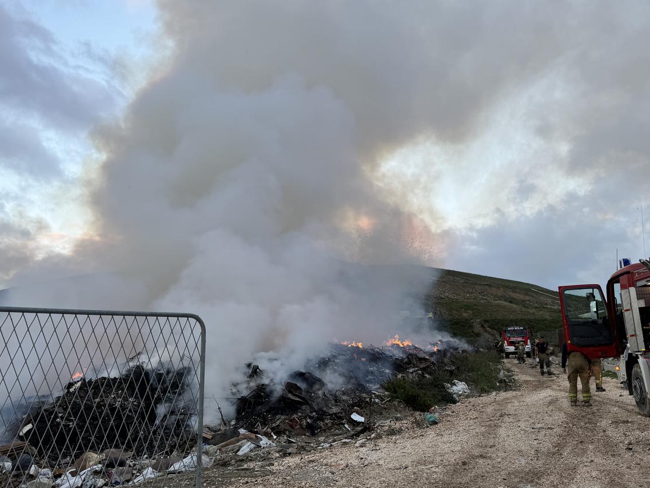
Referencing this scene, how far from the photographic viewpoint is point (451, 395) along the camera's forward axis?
1331cm

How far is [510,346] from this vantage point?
101ft

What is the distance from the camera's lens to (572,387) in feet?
34.3

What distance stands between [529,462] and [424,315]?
1608 inches

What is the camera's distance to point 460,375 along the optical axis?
17111 millimetres

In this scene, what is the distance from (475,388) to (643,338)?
26.0ft

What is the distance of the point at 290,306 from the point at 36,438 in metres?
12.0

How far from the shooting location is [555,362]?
2492 centimetres

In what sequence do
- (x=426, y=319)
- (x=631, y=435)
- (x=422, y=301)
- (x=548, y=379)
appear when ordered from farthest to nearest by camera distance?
(x=422, y=301) > (x=426, y=319) > (x=548, y=379) > (x=631, y=435)

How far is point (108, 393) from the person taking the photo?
10406mm

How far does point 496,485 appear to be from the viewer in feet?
18.0

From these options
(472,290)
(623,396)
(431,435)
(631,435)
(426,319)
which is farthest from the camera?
(472,290)

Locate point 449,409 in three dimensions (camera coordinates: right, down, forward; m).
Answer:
(3.11, 4.15, 11.72)

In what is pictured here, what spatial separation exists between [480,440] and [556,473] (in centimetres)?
208

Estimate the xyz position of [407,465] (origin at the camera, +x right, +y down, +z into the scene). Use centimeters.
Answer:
(116, 313, 662)

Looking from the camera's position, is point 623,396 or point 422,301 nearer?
point 623,396

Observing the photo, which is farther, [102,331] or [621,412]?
[102,331]

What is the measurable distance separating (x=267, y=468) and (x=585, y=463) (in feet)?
14.5

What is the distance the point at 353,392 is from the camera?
12.8 metres

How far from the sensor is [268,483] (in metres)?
6.29

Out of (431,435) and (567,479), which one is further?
(431,435)

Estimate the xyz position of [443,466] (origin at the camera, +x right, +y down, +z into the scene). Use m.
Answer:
(1.62, 3.03, 6.40)

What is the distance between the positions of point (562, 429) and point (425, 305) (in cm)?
5033
